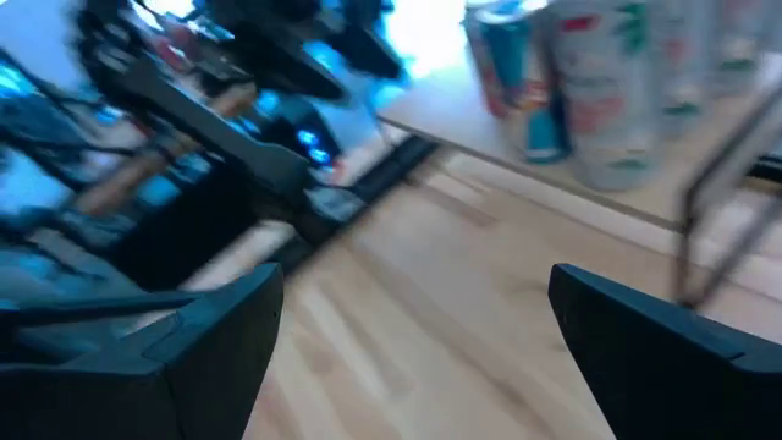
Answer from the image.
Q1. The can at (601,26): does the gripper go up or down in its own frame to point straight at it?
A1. up

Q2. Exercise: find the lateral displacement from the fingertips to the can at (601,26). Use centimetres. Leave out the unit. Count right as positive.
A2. +10.6

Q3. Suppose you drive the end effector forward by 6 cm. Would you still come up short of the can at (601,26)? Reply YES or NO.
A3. YES

